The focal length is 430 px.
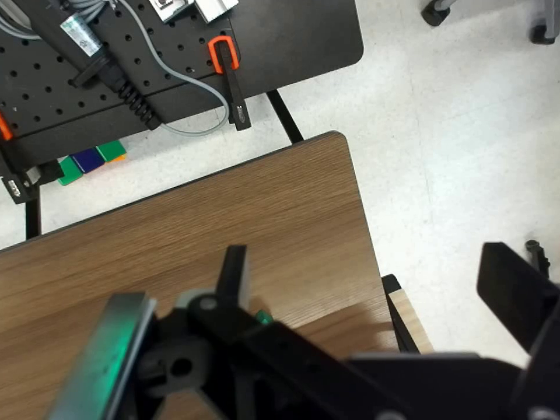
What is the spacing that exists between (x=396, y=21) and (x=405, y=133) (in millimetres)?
337

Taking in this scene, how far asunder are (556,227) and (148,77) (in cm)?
167.4

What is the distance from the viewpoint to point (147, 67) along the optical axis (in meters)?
0.504

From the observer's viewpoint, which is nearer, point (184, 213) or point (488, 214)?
point (184, 213)

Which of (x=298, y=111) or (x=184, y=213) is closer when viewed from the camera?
(x=184, y=213)

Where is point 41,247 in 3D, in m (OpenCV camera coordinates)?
(-0.310, 0.049, 0.568)

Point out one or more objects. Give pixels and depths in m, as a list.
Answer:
- black bench (293,40): 0.527 m

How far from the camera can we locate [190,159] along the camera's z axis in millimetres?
1366

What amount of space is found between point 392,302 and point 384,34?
2.805ft

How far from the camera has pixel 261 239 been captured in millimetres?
626

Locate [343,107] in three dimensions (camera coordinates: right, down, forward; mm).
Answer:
(198, -317, 1318)

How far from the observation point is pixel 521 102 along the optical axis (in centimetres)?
140.9

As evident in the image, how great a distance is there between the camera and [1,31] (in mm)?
466

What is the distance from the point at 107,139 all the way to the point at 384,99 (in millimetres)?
1001

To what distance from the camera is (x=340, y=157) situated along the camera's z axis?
59.9cm

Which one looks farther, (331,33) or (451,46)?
(451,46)

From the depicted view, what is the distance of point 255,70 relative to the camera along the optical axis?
1.743 feet

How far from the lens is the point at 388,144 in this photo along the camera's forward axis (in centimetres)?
138.5
